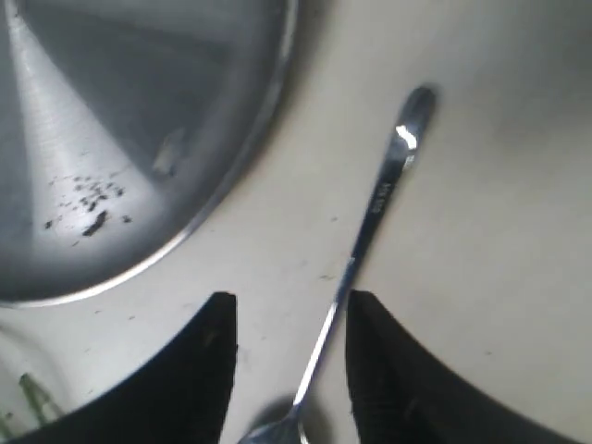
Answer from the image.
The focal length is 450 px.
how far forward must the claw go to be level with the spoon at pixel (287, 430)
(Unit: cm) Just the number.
5.4

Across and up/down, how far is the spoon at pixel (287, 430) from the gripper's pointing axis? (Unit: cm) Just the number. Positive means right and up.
[-0.2, -9.3]

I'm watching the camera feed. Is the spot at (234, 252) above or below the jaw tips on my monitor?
above

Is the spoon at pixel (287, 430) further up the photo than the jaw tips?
no

